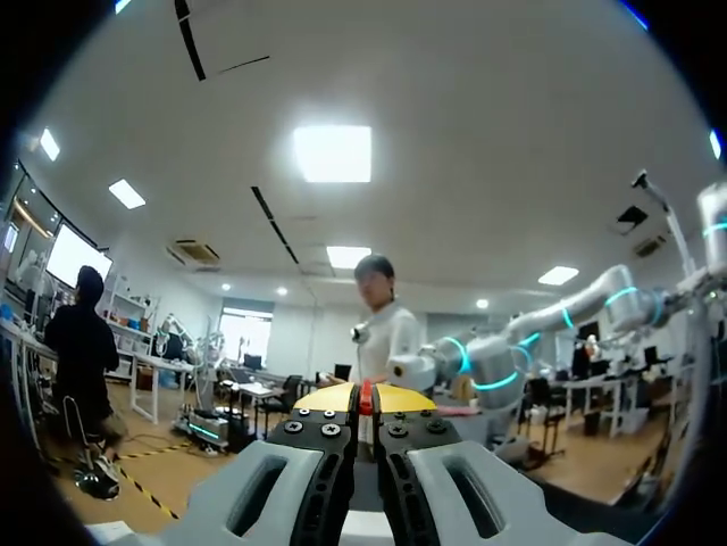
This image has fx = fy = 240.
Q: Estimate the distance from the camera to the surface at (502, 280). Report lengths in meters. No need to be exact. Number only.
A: 3.7
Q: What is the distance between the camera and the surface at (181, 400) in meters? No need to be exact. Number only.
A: 2.6
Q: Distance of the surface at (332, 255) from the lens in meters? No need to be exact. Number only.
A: 3.3
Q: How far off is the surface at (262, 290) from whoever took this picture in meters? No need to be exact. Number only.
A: 4.6
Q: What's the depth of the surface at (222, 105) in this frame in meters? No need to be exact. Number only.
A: 1.2
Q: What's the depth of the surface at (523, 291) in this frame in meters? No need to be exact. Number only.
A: 4.0
